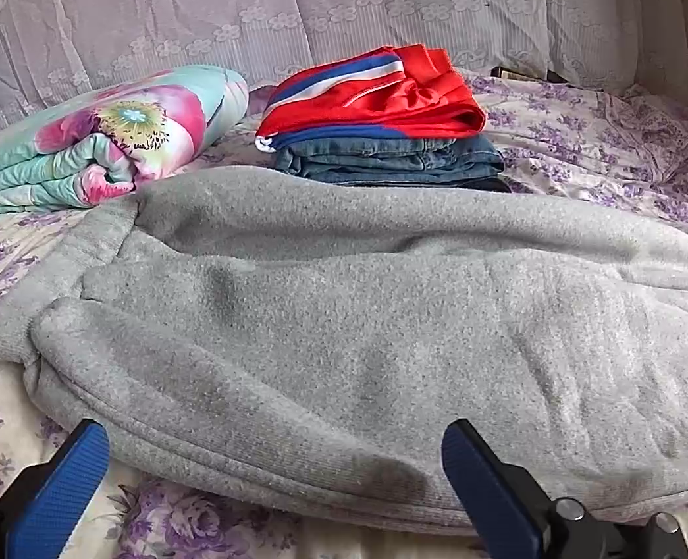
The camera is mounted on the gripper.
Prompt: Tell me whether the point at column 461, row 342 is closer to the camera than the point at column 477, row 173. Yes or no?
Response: yes

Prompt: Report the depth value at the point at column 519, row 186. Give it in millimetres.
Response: 463 mm

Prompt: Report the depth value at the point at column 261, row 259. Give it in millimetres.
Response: 255 mm

